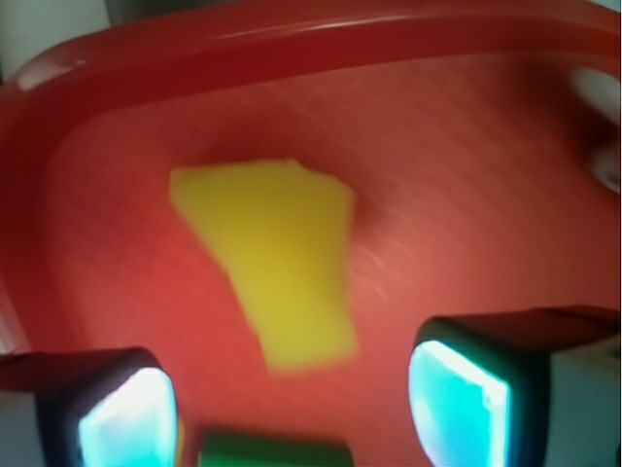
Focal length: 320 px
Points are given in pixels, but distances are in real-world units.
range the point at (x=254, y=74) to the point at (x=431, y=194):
0.069 metres
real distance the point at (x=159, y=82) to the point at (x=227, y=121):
0.022 metres
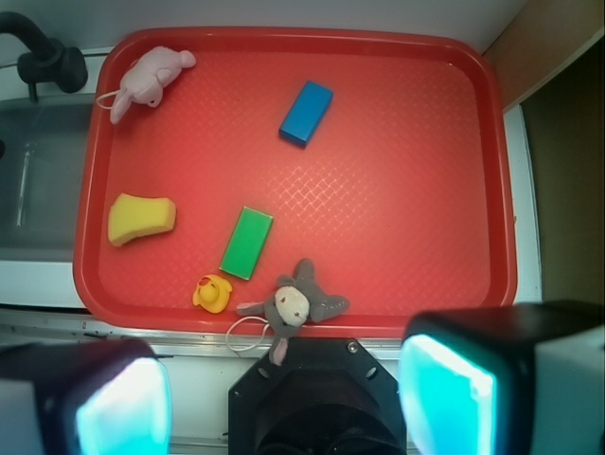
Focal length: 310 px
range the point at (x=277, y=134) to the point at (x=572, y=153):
0.272 metres
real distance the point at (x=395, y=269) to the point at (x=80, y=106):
0.356 metres
